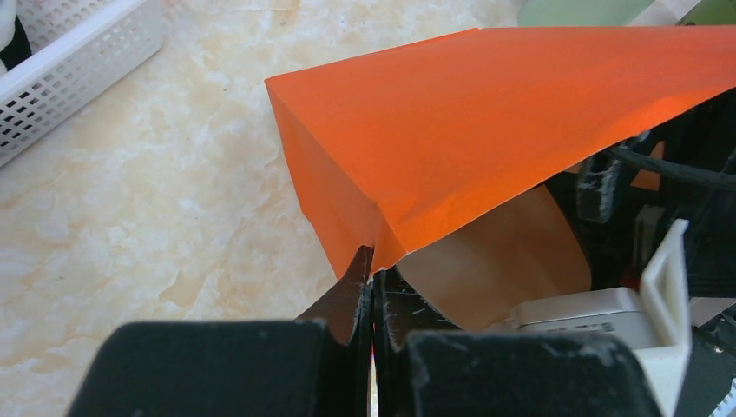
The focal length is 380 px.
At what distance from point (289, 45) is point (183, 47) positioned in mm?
109

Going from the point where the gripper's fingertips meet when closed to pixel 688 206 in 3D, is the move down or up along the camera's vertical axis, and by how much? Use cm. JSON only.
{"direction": "up", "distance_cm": 2.0}

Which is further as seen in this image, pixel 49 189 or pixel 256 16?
pixel 256 16

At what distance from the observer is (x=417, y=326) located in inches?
2.97

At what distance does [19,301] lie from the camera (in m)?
0.31

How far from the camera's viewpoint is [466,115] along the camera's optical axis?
0.481 feet

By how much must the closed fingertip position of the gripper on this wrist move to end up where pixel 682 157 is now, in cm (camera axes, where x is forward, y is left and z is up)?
(0.6, -12.9, 4.1)

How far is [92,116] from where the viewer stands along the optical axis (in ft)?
1.17

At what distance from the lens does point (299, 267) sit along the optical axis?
1.158ft

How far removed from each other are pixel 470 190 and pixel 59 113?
383 mm

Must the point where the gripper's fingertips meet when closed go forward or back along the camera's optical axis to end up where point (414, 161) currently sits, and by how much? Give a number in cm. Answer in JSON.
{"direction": "back", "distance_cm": 2.2}

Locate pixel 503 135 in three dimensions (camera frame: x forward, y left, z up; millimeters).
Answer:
(128, -44, 25)

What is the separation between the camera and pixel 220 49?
39.3 centimetres

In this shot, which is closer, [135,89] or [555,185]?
[555,185]

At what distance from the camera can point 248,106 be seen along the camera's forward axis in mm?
383

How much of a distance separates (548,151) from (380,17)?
38.1 cm

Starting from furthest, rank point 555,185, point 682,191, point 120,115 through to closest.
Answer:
1. point 120,115
2. point 555,185
3. point 682,191

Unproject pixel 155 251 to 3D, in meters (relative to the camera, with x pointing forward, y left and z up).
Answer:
(0.337, 0.198, -0.039)

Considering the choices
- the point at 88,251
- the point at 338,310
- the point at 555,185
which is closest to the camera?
the point at 338,310

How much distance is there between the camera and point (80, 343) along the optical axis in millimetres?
311

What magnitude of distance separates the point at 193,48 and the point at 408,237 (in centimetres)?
39.1

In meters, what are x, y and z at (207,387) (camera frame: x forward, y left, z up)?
(0.030, 0.013, -0.014)

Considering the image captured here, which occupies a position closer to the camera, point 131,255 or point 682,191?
point 682,191

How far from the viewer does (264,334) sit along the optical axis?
3.3 centimetres

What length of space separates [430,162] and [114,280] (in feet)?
1.08

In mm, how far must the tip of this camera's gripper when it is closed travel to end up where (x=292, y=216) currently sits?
228
